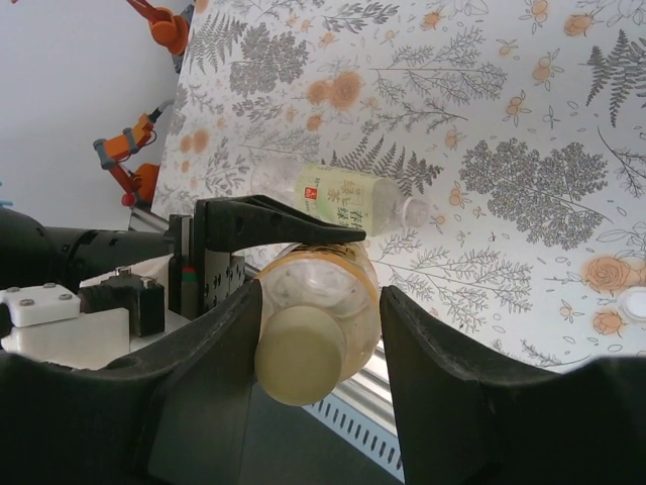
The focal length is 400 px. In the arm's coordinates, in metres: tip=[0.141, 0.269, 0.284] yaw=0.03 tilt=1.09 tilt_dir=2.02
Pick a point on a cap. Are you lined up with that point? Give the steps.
Cap: pixel (301, 348)
Spot straight below the gripper: (327, 291)
Error right in the image ≈ 0.006 m (measured in the arm's xy plane; from this camera angle, the point appears left of the landing spot)
Error up in the image ≈ -0.017 m
Image right, in the arm's axes = (cos(yaw), sin(yaw)) = (cos(0.03), sin(0.03)) = (1.000, 0.030)
Image up, in the arm's axes = (-sin(yaw), cos(yaw)) = (-0.030, 1.000)
Move = error right × image right + error up × image up = 0.006 × (1.000, 0.030) + (-0.017) × (-0.030, 1.000) = (0.007, -0.017) m
Target = tip + move = (0.141, 0.269) + (0.007, -0.017) = (0.148, 0.252) m
Length of the move = √(0.007² + (-0.017)²) = 0.018 m
Lined up (within 0.02 m)? 0.018 < 0.02, so yes
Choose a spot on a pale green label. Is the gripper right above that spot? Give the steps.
Pale green label: pixel (333, 194)
Spot straight below the gripper: (327, 291)
Error right in the image ≈ -0.150 m
Error up in the image ≈ 0.087 m
Image right, in the arm's axes = (cos(yaw), sin(yaw)) = (cos(0.03), sin(0.03)) = (1.000, 0.030)
Image up, in the arm's axes = (-sin(yaw), cos(yaw)) = (-0.030, 1.000)
Move = error right × image right + error up × image up = -0.150 × (1.000, 0.030) + 0.087 × (-0.030, 1.000) = (-0.153, 0.082) m
Target = tip + move = (0.141, 0.269) + (-0.153, 0.082) = (-0.012, 0.351) m
Length of the move = √((-0.153)² + 0.082²) = 0.174 m
Lined up (within 0.02 m)? 0.174 ≥ 0.02, so no
